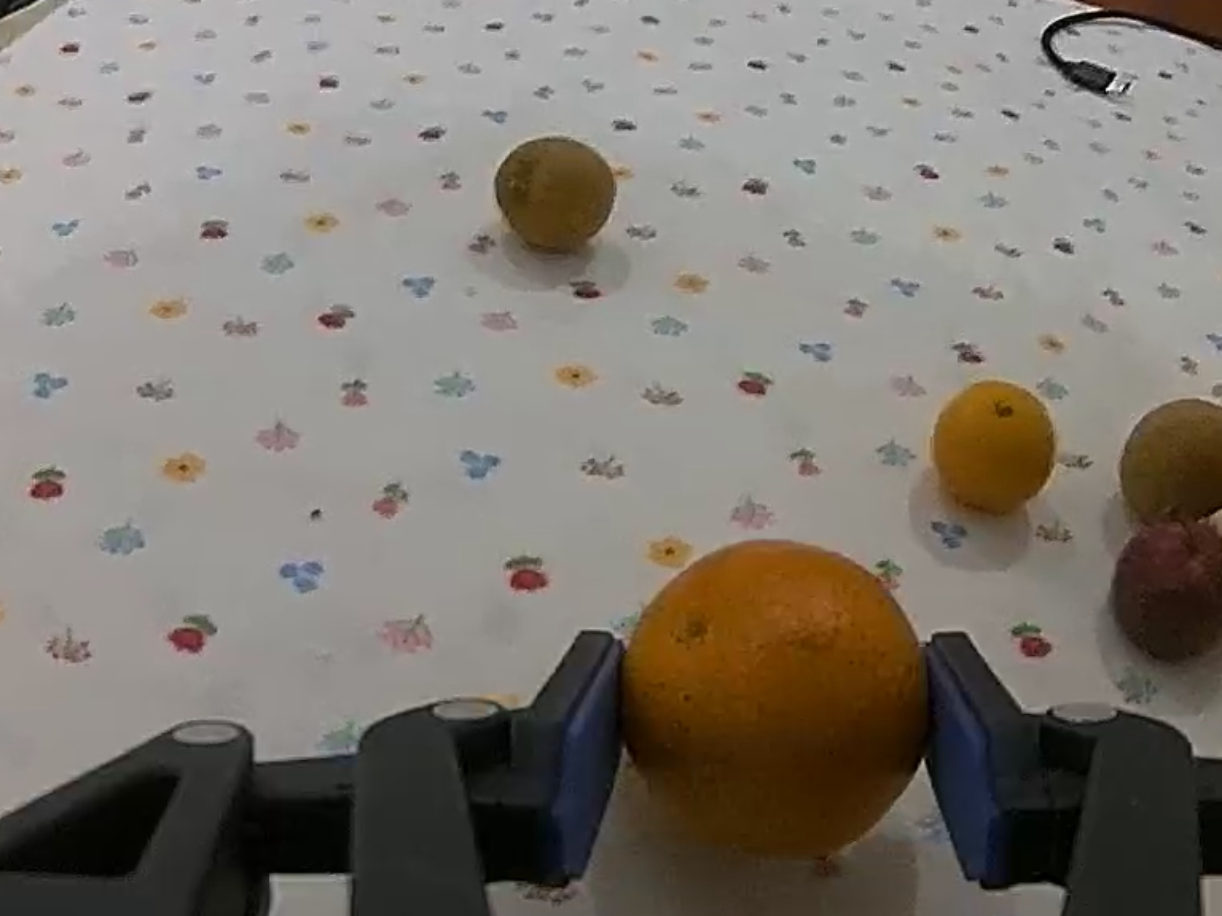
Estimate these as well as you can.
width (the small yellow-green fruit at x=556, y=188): 2.7 centimeters
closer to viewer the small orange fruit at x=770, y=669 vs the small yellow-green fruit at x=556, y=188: the small orange fruit
